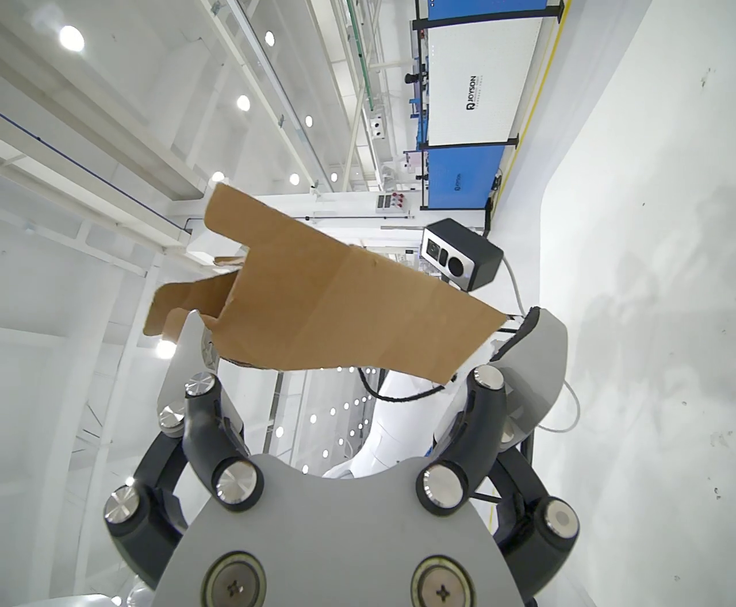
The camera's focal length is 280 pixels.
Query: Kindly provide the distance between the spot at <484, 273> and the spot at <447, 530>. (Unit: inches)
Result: 8
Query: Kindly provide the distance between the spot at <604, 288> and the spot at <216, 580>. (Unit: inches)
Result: 16
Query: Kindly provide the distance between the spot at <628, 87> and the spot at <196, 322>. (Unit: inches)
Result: 18
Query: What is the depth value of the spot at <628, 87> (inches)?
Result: 10
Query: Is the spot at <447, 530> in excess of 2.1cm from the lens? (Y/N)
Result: Y
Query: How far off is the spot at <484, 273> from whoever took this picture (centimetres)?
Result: 22
